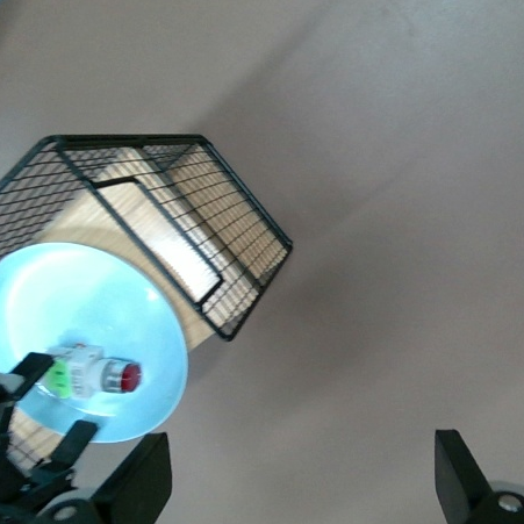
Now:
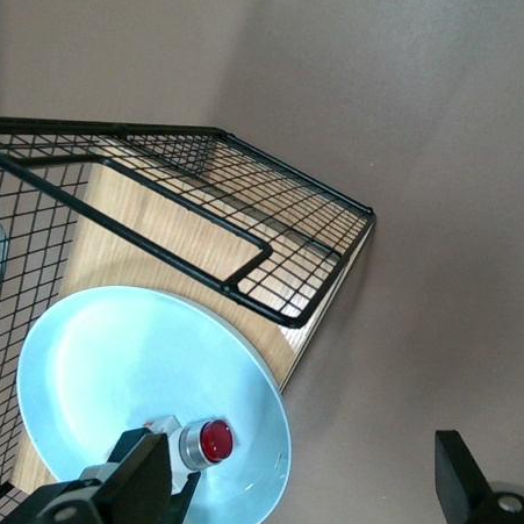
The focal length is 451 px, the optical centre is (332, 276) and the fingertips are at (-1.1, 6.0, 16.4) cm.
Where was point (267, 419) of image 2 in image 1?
[168, 372]
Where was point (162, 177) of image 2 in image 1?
[165, 199]
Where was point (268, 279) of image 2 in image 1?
[219, 303]
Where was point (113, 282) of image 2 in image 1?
[91, 242]
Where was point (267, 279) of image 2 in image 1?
[218, 303]
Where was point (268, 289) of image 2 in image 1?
[217, 311]
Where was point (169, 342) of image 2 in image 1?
[118, 298]
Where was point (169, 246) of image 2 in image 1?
[153, 245]
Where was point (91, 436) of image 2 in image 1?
[23, 340]
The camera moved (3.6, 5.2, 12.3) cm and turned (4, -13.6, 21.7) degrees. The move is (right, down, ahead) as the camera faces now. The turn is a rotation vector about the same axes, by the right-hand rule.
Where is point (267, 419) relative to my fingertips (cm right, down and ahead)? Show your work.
Same point in image 1: (168, 372)
Lens distortion: small
With the camera's turn undone = (168, 372) rotated by (-4, 13.6, -21.7) degrees = (328, 433)
Disparity in x = 328 − 267 = 61 px
Pixels from centre = 328 − 332 = -4 px
Depth = (focal length × move right − pixels from centre × move ahead) ÷ disparity = (451 × 3.6 − (-4) × 12.3) ÷ 61 = (1623.6 − (-49.2)) ÷ 61 = 1672.8 ÷ 61 = 27.4 cm
Right of the camera = (x − centre x) × depth ÷ focal length = (267 − 332) × 27.4 ÷ 451 = -3.9 cm
Down from the camera = (y − centre y) × depth ÷ focal length = (419 − 276) × 27.4 ÷ 451 = 8.7 cm
From the fingertips = (right, down, depth) − fingertips = (-3.9, 8.7, 27.4) − (-1.1, 6.0, 16.4) = (-2.8, 2.7, 11.0) cm
Between the fingers? no
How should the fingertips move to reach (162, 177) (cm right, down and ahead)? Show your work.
Same point in image 1: (165, 199)
Lens distortion: small
With the camera's turn undone = (165, 199) rotated by (-4, 13.6, -21.7) degrees = (268, 277)
Disparity in x = 268 − 162 = 106 px
Pixels from centre = 268 − 332 = -64 px
Depth = (focal length × move right − pixels from centre × move ahead) ÷ disparity = (451 × 3.6 − (-64) × 12.3) ÷ 106 = (1623.6 − (-787.2)) ÷ 106 = 2410.8 ÷ 106 = 22.7 cm
Right of the camera = (x − centre x) × depth ÷ focal length = (162 − 332) × 22.7 ÷ 451 = -8.6 cm
Down from the camera = (y − centre y) × depth ÷ focal length = (177 − 276) × 22.7 ÷ 451 = -5.0 cm
From the fingertips = (right, down, depth) − fingertips = (-8.6, -5.0, 22.7) − (-1.1, 6.0, 16.4) = (-7.5, -11.0, 6.3) cm
Between the fingers? no
